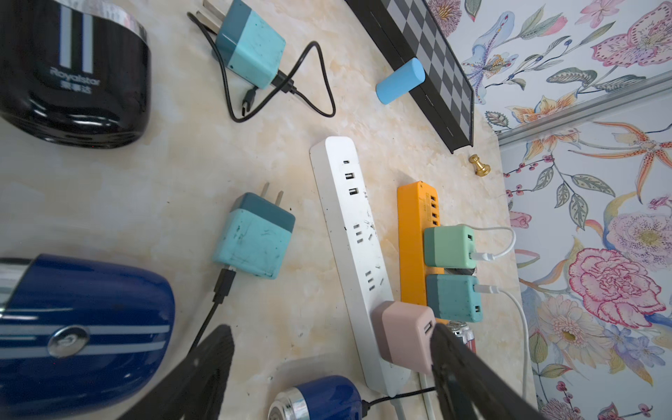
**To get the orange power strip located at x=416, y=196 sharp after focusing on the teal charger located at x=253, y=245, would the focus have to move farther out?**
Yes

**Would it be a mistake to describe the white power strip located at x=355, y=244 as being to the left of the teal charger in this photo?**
Yes

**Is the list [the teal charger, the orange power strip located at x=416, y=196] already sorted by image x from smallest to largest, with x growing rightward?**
Yes

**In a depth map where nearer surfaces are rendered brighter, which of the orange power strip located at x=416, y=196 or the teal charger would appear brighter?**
The teal charger

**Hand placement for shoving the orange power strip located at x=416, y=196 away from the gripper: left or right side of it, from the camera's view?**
Left

